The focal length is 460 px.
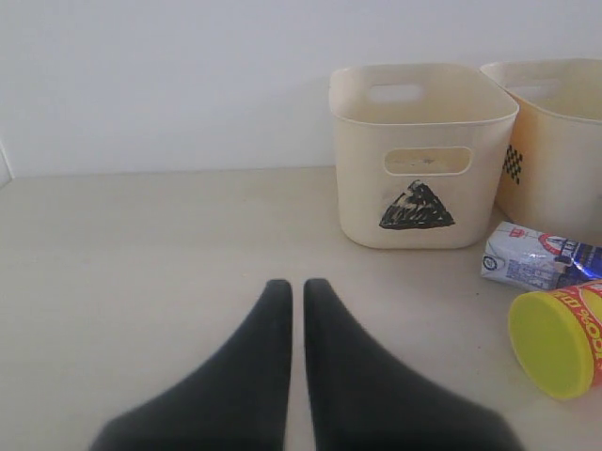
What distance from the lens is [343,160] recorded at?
17.53 inches

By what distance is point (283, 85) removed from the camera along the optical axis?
2.042 feet

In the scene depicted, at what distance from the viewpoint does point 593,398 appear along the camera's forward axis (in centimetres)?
31.6

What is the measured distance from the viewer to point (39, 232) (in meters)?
0.540

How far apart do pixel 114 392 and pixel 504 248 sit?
33.4 centimetres

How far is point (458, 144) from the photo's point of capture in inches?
15.86

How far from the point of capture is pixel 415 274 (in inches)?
17.40

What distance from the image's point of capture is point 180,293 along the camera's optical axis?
0.431 meters

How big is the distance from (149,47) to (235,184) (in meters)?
0.207

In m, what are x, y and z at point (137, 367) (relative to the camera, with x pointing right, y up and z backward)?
(-0.122, -0.125, -0.355)

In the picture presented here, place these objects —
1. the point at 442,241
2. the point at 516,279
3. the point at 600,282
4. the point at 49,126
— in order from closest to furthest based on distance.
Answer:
the point at 600,282
the point at 516,279
the point at 442,241
the point at 49,126

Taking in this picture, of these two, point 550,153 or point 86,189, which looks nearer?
point 550,153

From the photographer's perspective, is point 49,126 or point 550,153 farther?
point 49,126

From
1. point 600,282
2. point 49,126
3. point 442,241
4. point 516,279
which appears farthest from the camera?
point 49,126

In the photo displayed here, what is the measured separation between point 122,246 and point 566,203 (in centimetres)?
44.8

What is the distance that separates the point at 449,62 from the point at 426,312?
0.340m

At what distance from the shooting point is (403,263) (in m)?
0.459

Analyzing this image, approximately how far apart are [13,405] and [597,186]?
0.500m

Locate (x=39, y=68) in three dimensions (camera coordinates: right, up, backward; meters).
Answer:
(-0.341, 0.179, -0.615)

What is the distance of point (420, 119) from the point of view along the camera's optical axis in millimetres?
638

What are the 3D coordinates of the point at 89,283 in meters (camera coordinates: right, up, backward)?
(-0.202, -0.077, -0.451)

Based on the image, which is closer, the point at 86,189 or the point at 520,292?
the point at 520,292

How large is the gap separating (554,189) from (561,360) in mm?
191
